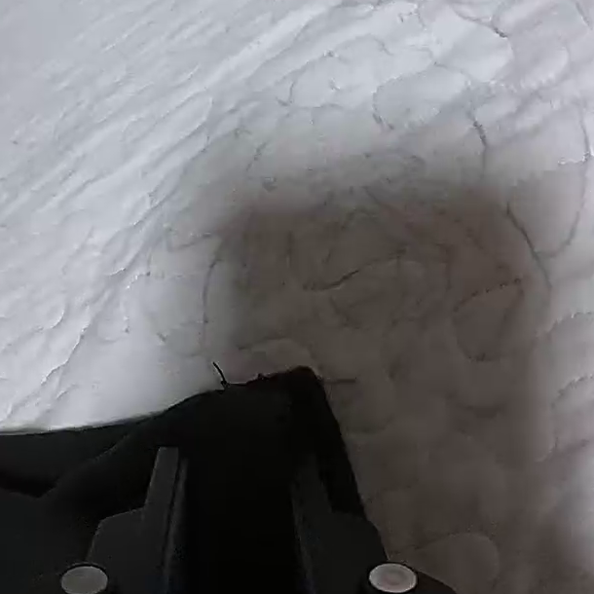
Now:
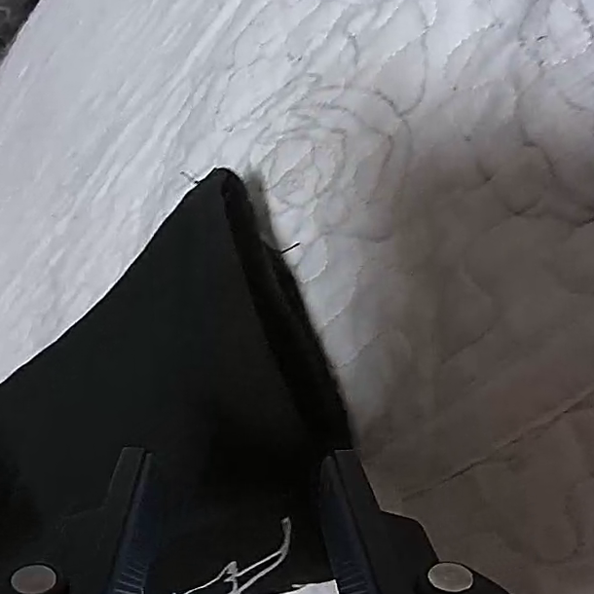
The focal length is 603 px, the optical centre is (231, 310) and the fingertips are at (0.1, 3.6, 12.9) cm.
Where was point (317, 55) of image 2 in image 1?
[422, 133]
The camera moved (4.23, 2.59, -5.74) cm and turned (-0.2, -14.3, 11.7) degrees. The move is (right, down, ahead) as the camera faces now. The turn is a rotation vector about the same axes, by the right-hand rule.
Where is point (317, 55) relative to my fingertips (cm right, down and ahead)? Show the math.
In image 1: (422, 133)
Lens distortion: large, but it mostly cancels out here
Without the rotation = (422, 133) rotated by (0.2, 14.3, -11.7) degrees = (558, 55)
Parallax in x = 558 - 317 = 241 px
Pixels from centre = 558 - 231 = 327 px
Depth = (focal length × move right - pixels from centre × move ahead) / parallax = (603 × 4.23 - 327 × (-5.74)) / 241 = (2550.69 - (-1876.98)) / 241 = 4427.67 / 241 = 18.4 cm
Right of the camera ≈ 2.8 cm
Down from the camera ≈ -8.4 cm
From the fingertips = (right, down, depth) - fingertips = (2.8, -8.4, 18.4) - (0.1, 3.6, 12.9) = (2.7, -12.0, 5.5) cm
Would closing now pinch that exact spot? no
